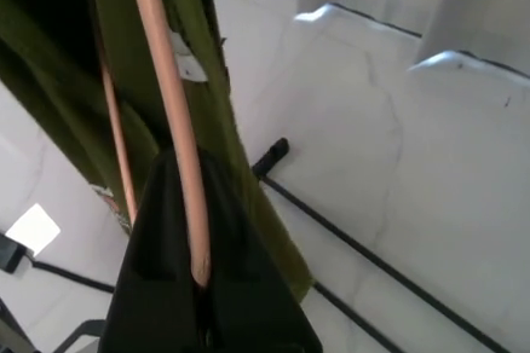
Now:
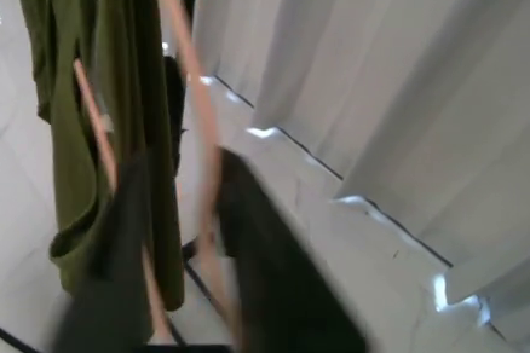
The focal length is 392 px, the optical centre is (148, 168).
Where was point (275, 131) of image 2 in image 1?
[327, 8]
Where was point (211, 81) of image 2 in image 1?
out of view
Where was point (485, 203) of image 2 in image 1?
out of view
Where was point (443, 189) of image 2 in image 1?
out of view
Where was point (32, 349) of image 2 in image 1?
hidden
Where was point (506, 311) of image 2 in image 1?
out of view
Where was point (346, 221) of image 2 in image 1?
[436, 84]
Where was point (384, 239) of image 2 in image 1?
[488, 91]
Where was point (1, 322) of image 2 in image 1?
[105, 278]
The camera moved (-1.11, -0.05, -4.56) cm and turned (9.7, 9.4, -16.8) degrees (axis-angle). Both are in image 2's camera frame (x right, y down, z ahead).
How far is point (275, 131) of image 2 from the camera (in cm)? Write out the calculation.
In image 1: (327, 8)
Lens distortion: small
With the camera's turn undone = (327, 8) rotated by (-9.7, -9.4, 16.8) degrees = (274, 130)
Parallax in x = 274 - 275 = -1 px, too small to triangulate
Depth ~ 154.4 cm
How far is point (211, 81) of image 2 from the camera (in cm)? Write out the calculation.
In image 1: out of view, so can't triangulate
Depth ~ 174.4 cm
